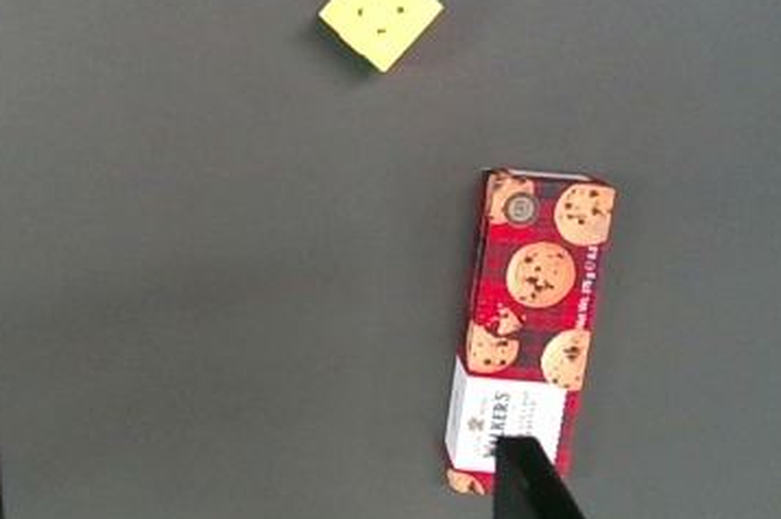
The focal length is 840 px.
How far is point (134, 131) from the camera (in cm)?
59.9
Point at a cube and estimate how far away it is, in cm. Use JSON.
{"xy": [382, 9], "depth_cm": 52.9}
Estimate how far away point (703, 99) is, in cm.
59.9
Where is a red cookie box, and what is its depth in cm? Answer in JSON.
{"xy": [533, 328], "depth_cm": 58.9}
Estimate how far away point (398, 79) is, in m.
0.593
